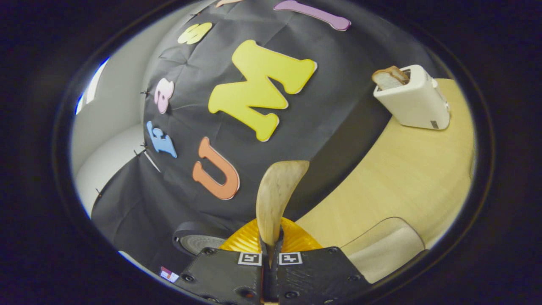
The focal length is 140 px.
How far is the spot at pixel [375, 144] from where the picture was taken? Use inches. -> 16.7
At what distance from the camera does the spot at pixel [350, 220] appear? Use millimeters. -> 359
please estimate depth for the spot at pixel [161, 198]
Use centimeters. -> 79.3
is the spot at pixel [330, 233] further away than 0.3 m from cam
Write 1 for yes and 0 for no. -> 1
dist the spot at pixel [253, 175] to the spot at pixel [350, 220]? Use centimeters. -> 45.4
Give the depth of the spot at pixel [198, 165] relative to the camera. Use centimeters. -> 70.2
